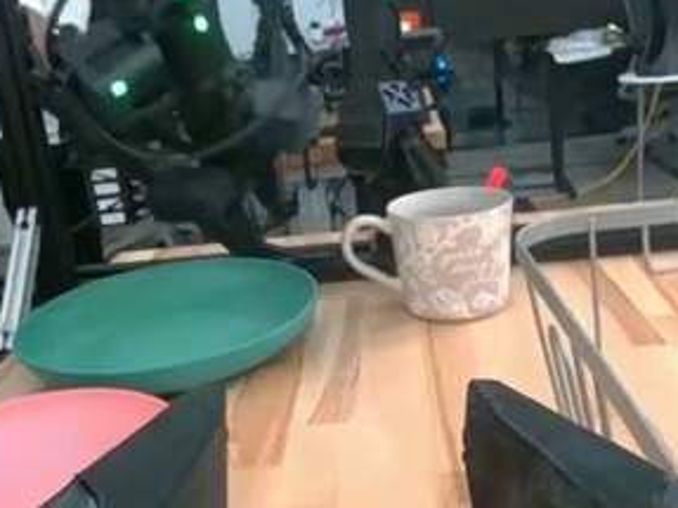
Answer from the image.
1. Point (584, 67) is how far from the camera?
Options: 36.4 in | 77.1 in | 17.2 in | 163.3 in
163.3 in
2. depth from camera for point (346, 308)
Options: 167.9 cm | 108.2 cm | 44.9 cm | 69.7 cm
69.7 cm
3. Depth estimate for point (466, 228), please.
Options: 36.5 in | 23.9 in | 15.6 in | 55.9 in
23.9 in
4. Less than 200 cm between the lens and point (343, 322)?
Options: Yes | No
Yes
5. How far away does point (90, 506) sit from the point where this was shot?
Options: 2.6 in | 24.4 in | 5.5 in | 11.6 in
2.6 in
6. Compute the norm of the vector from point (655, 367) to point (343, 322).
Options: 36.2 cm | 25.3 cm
25.3 cm
